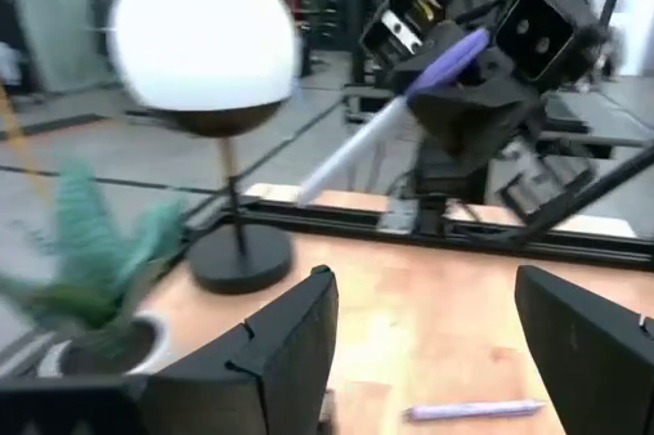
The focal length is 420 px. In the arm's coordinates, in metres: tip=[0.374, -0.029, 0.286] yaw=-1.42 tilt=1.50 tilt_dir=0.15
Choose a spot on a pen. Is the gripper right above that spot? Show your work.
Pen: at (519, 408)
Where the gripper would land: below the image
Gap right in the image ≈ 0.135 m
Gap up in the image ≈ 0.203 m
Image right, in the arm's axes = (cos(yaw), sin(yaw)) = (cos(-1.42), sin(-1.42)) = (0.150, -0.989)
Image up, in the arm's axes = (-sin(yaw), cos(yaw)) = (0.989, 0.150)
Move = gap right × image right + gap up × image up = 0.135 × (0.150, -0.989) + 0.203 × (0.989, 0.150) = (0.221, -0.103) m
Target = tip + move = (0.374, -0.029) + (0.221, -0.103) = (0.595, -0.132) m
Distance to move = √(0.221² + (-0.103)²) = 0.244 m
Lined up (within 0.02 m)? 0.244 ≥ 0.02, so no
